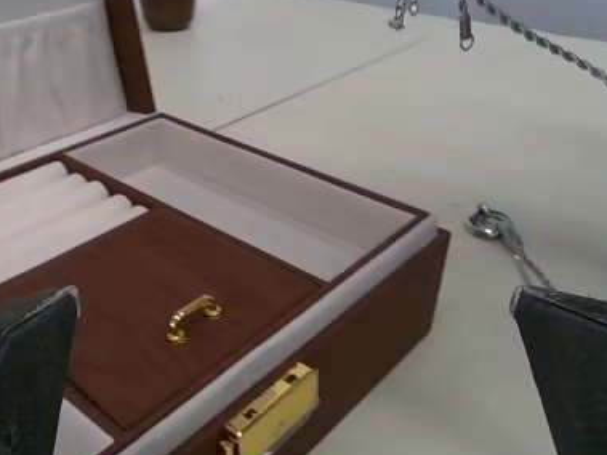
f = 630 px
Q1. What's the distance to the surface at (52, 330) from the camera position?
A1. Around 87 millimetres.

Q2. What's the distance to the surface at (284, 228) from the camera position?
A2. Around 292 millimetres.

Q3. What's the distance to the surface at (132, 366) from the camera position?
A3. Around 167 millimetres.

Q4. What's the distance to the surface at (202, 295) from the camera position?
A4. Around 195 millimetres.

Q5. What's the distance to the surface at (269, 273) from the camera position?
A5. Around 209 millimetres.

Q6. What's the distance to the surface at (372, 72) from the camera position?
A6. Around 576 millimetres.

